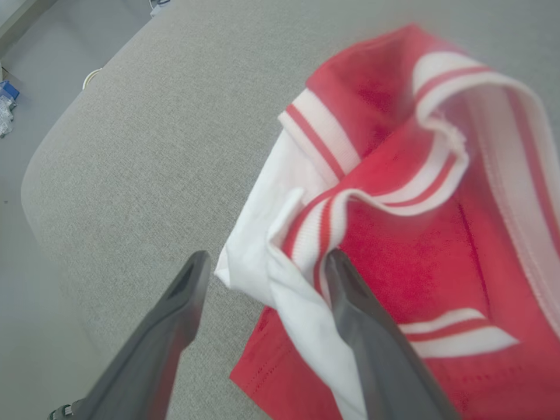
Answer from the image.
I need the actual distance from the spot at pixel (x=227, y=177) to the spot at pixel (x=240, y=44), not the on-screen one.
[A] 191 mm
[B] 110 mm
A
I need the actual distance from the spot at pixel (x=268, y=15) to the spot at pixel (x=31, y=192), not the on-screen one.
[A] 355 mm
[B] 766 mm
[C] 522 mm
A
I need the actual distance from the spot at pixel (x=137, y=212) to the spot at pixel (x=179, y=80), not the on-screen one.
[A] 345 mm
[B] 169 mm
[C] 703 mm
B
Estimate depth: the spot at pixel (x=179, y=80).
[A] 162 mm
[B] 81 mm
[C] 324 mm
C
